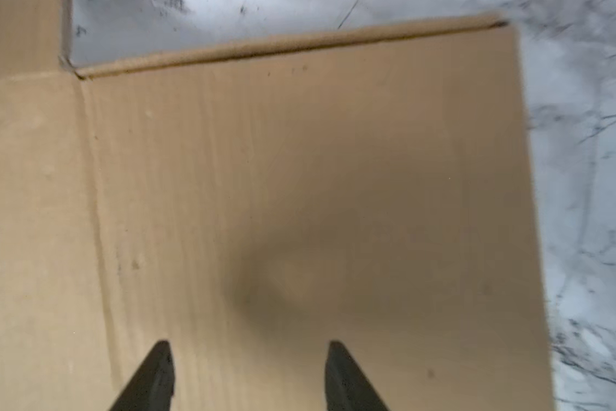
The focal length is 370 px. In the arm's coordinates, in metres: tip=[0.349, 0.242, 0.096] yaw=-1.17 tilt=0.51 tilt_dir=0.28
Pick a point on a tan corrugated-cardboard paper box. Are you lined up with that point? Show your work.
Tan corrugated-cardboard paper box: pixel (254, 182)
Going straight down, the gripper lands at: (250, 320)
Error right in the picture ≈ 0.000 m
Error up in the picture ≈ 0.044 m
Picture right, in the arm's axes = (cos(yaw), sin(yaw)) = (cos(-1.17), sin(-1.17)) = (0.390, -0.921)
Picture up, in the arm's axes = (-sin(yaw), cos(yaw)) = (0.921, 0.390)
Move = error right · picture right + error up · picture up = 0.000 · (0.390, -0.921) + 0.044 · (0.921, 0.390) = (0.041, 0.017) m
New position = tip + move = (0.349, 0.242) + (0.041, 0.017) = (0.390, 0.259) m
Distance to move = √(0.041² + 0.017²) = 0.044 m
Lined up (within 0.02 m)? 0.044 ≥ 0.02, so no
